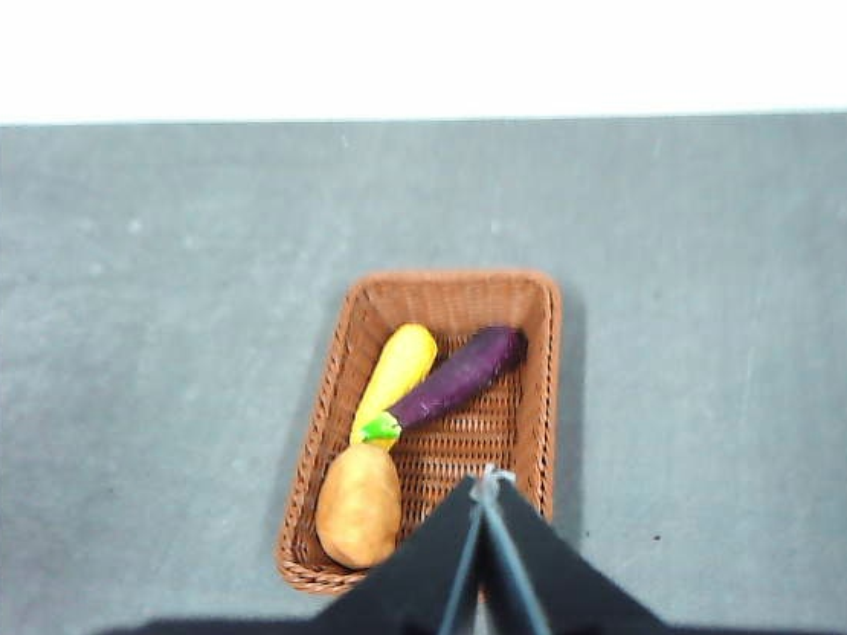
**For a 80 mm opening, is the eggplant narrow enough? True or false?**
True.

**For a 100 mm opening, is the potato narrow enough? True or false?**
True.

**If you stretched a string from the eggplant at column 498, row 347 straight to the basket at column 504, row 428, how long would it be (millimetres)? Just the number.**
68

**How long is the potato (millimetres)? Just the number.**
85

